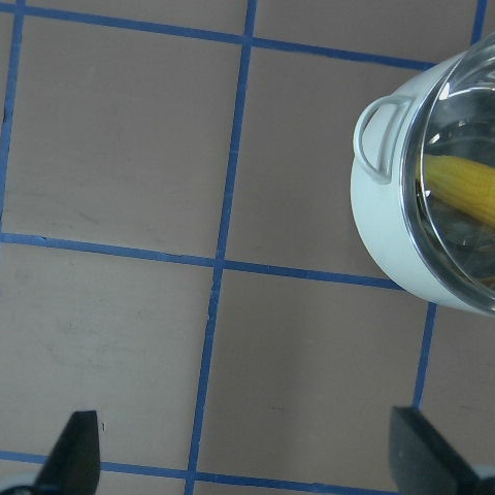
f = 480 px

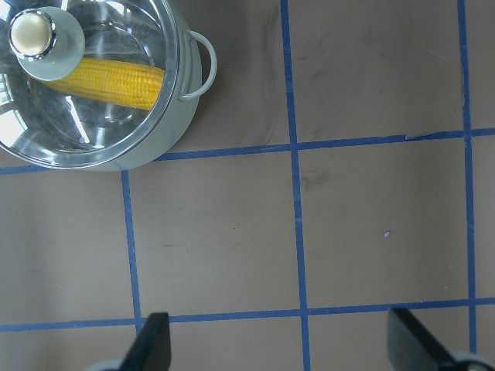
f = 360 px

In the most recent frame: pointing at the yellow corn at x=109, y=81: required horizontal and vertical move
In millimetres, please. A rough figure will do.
173 to the left; 154 up
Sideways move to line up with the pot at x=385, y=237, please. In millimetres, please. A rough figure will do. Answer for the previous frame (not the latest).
155 to the right
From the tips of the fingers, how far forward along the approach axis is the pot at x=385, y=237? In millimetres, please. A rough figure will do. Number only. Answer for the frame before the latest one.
283
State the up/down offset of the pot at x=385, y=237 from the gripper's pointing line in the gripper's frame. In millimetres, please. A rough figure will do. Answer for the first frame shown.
38 up
